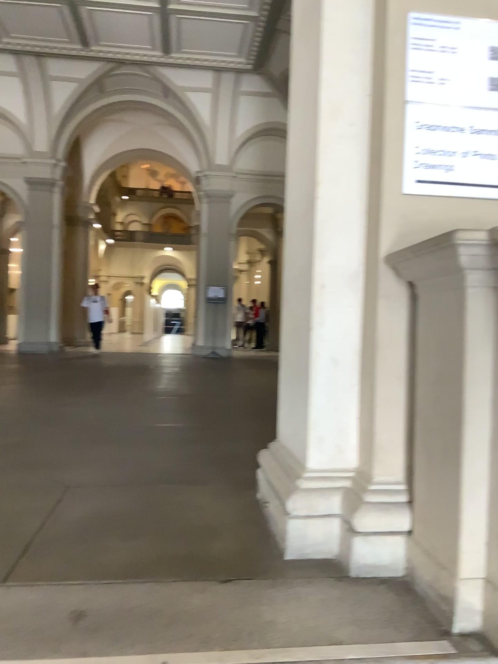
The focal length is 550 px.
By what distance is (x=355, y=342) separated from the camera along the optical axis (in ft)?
6.37

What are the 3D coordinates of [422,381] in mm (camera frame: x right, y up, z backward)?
(496, -160, -1573)

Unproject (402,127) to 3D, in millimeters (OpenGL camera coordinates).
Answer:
(510, 654, -1835)

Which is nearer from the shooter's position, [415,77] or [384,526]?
[384,526]

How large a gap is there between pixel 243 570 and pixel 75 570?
52 cm

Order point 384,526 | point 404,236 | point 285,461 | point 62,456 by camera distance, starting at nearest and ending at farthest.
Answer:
point 384,526
point 404,236
point 285,461
point 62,456

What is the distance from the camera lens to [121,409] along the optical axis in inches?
184

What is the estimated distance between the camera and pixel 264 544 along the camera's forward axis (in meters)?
1.97

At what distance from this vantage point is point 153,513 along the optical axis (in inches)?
87.4

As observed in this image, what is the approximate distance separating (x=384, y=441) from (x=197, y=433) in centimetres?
221

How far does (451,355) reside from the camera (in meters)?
1.58

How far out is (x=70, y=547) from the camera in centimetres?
186

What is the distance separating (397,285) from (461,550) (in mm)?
822

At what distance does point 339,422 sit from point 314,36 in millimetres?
1370

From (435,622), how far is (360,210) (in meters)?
1.30

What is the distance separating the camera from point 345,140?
1948 mm

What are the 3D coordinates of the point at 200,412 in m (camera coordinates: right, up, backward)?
(-0.41, -0.75, -4.76)

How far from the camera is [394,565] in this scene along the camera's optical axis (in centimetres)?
171

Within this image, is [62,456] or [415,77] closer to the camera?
[415,77]

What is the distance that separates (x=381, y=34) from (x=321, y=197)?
62 cm

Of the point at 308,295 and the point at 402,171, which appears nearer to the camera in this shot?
the point at 402,171

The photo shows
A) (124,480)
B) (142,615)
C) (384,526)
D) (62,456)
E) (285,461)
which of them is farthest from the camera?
(62,456)

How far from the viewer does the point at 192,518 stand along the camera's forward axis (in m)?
2.18
